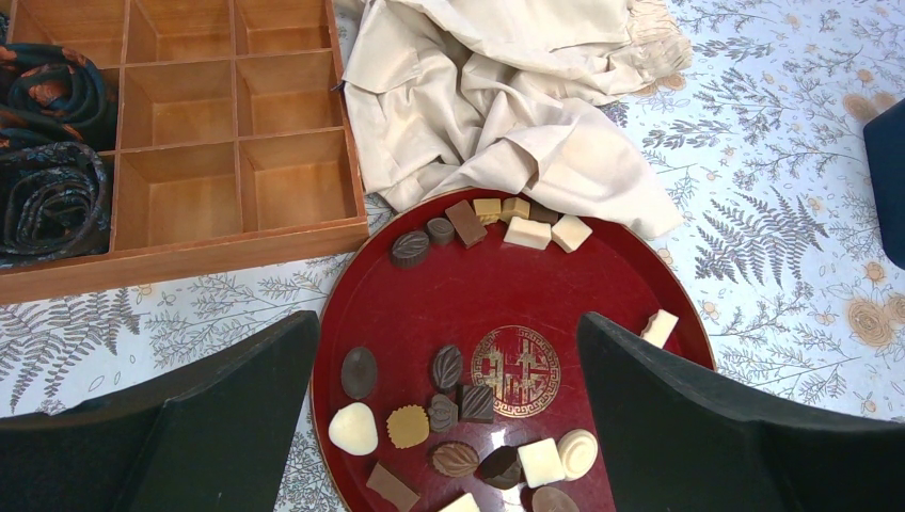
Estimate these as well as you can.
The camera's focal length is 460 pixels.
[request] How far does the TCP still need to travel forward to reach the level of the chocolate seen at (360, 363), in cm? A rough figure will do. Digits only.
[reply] 7
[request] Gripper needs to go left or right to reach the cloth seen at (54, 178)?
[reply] left
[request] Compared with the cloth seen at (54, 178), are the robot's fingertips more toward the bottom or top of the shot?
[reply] Bottom.
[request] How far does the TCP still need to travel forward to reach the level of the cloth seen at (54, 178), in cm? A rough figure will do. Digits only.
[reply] 17
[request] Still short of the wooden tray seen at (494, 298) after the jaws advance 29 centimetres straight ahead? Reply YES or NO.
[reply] NO.
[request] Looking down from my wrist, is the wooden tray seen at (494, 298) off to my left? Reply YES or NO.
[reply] NO.
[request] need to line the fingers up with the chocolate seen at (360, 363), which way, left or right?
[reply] left
